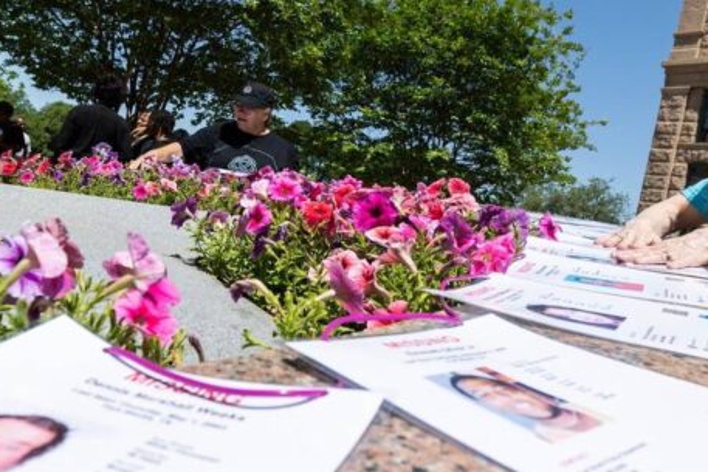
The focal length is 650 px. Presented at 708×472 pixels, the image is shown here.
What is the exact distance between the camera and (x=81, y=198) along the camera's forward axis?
4.34 meters

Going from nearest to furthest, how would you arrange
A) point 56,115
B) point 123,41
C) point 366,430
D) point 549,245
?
1. point 366,430
2. point 549,245
3. point 123,41
4. point 56,115

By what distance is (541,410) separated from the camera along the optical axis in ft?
2.49

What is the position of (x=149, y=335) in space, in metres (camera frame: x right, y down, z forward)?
(-0.31, 0.16, 1.05)

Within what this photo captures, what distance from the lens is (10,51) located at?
52.0 ft

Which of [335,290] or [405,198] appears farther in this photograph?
[405,198]

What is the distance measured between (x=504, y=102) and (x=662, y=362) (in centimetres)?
1746

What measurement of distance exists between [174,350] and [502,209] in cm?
197

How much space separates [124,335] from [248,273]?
184 cm

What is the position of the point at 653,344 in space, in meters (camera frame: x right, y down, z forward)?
(0.58, 0.21, 1.17)

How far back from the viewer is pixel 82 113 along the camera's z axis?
7775 millimetres

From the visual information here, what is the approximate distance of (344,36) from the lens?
17004mm

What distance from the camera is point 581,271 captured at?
6.87 ft

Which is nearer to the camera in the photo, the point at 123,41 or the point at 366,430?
the point at 366,430

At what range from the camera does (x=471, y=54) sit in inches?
696

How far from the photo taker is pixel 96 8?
1537cm

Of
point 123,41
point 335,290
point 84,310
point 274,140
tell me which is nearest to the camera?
point 84,310

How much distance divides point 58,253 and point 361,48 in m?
18.2

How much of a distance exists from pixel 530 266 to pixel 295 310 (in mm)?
907

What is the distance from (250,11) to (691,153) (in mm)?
13119

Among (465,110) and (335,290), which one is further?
(465,110)

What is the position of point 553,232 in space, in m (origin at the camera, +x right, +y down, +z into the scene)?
(1.02, -0.02, 3.22)

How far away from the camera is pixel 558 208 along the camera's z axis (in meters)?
42.5
